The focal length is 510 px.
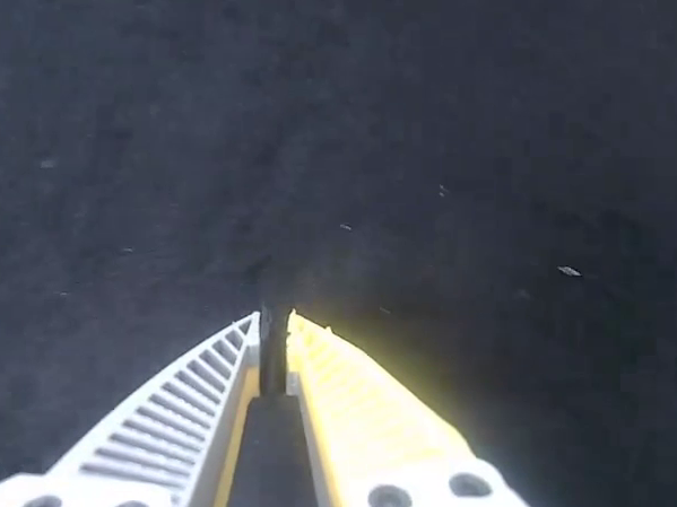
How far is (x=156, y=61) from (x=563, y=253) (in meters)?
0.156

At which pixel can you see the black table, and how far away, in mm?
(422, 112), 183 mm

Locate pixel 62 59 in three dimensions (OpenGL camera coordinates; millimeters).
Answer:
(-96, 67, -174)

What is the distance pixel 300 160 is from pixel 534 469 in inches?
4.96

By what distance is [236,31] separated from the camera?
7.14 inches

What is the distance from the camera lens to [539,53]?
0.191 meters

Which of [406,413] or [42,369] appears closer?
[406,413]

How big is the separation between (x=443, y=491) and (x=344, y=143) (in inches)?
5.01

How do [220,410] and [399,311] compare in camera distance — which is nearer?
[220,410]

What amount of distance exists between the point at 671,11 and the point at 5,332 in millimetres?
261

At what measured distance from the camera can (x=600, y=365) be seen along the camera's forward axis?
0.575 feet

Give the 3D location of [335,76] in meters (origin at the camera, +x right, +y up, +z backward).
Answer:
(-0.001, 0.063, -0.182)

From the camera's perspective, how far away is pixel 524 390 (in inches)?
6.78

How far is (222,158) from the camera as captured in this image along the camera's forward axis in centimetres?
17.4

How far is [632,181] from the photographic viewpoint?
7.32 inches

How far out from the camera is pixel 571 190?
7.21 inches

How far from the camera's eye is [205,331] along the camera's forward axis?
0.166 metres
